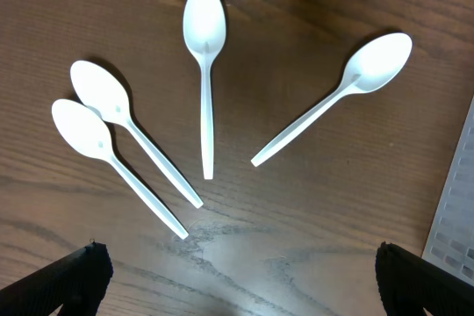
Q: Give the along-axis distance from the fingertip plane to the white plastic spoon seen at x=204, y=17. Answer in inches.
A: I'd say 8.0 in.
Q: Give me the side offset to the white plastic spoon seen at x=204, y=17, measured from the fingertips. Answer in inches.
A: My estimate is 1.2 in to the left.
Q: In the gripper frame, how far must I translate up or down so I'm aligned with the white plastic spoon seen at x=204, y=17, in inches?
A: Approximately 2.9 in up.
